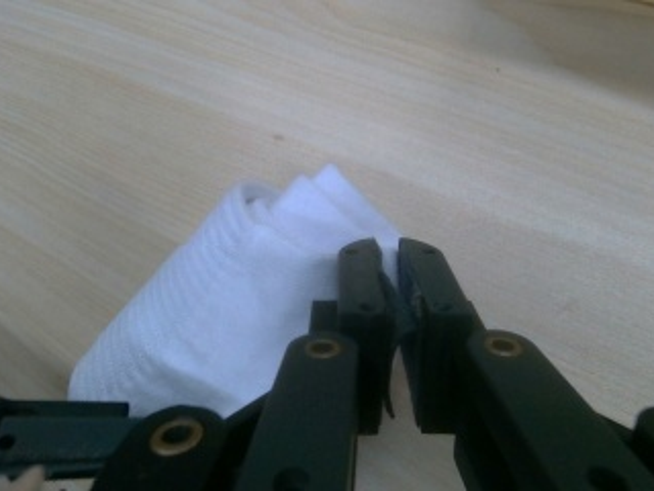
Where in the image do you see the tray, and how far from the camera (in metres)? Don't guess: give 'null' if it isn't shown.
null
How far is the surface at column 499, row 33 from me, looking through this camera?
It's roughly 0.143 metres from the lens.
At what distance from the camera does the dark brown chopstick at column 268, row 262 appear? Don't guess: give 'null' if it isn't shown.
null
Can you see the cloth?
yes
